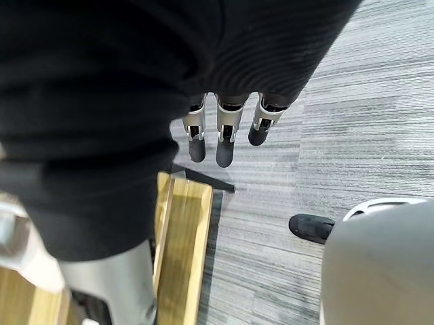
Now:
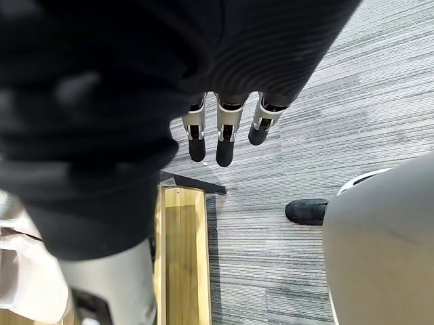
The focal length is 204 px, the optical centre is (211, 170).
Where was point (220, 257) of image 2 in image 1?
[217, 252]
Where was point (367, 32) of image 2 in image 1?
[415, 54]
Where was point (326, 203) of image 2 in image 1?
[332, 224]
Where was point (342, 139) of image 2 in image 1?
[363, 162]
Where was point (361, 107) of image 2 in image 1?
[390, 132]
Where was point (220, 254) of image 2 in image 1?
[217, 250]
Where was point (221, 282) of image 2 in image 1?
[213, 276]
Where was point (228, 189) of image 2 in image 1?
[236, 189]
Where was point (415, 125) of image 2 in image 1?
out of view
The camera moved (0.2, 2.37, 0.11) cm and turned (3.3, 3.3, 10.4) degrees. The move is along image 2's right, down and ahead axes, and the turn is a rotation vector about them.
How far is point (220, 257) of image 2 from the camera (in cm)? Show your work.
Same point in image 1: (217, 252)
Lens distortion: small
Corrected for the turn = (217, 252) rotated by (-3.3, -3.3, -10.4) degrees = (221, 264)
Disparity in y = 264 - 257 = 7 px, too small to triangulate
Estimated depth ≈ 62.5 cm
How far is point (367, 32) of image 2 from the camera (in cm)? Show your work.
Same point in image 1: (415, 54)
Lens distortion: too large to triangulate
Estimated depth ≈ 51.9 cm
